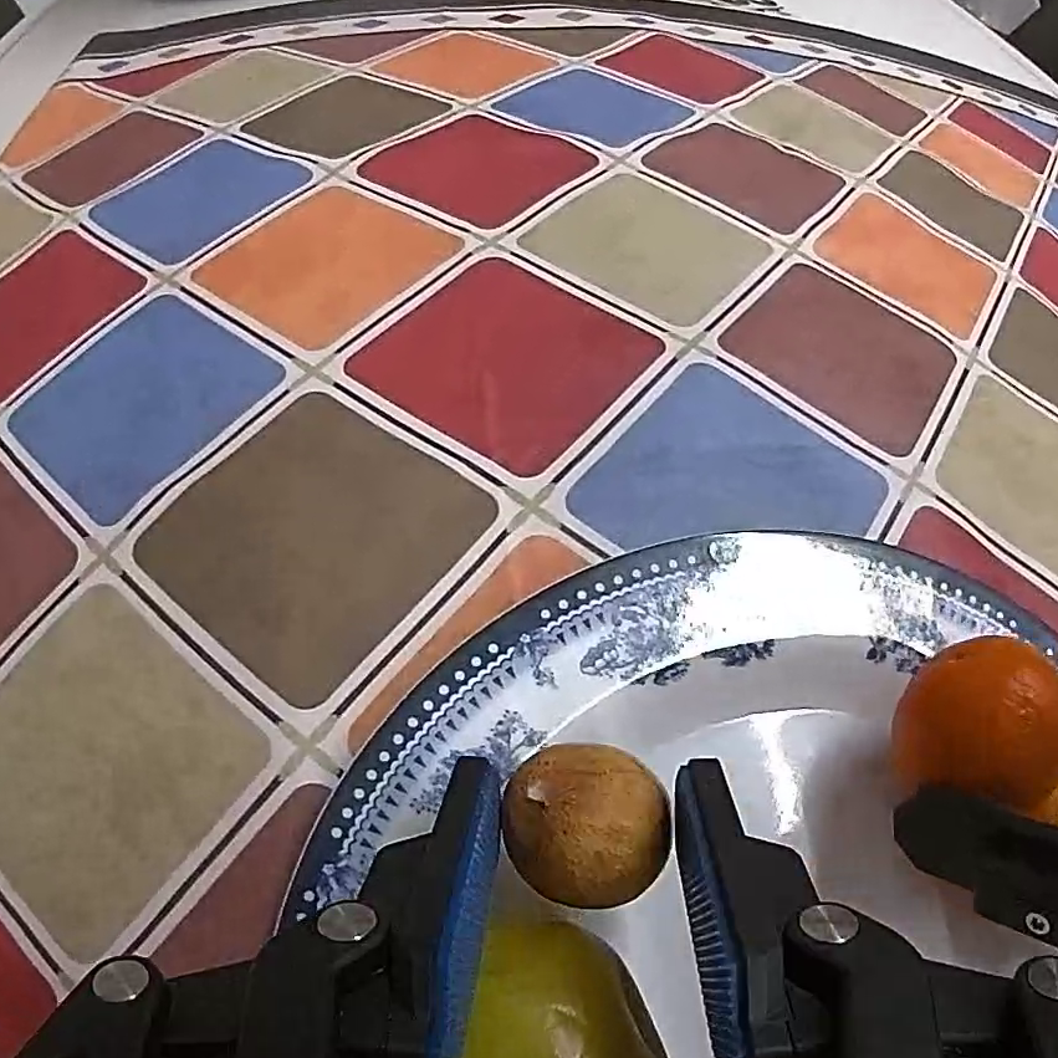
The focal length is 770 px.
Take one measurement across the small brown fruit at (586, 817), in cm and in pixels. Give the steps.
Real size ≈ 2.6 cm
Opposite edges: (586, 742), (586, 909)
Size in pixels = 909 - 742 = 167 px
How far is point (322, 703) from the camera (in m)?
0.154
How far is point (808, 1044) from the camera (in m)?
0.064
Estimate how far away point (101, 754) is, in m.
0.140
